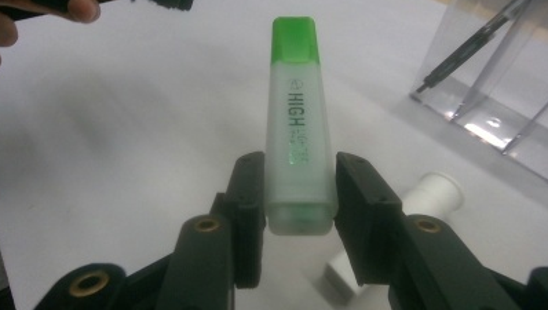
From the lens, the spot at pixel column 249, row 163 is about 92 mm away.
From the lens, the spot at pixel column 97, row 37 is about 301 mm away.
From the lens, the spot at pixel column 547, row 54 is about 170 mm away.
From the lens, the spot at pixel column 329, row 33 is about 323 mm away.
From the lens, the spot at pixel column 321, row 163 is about 86 mm away.
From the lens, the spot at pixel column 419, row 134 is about 229 mm away.
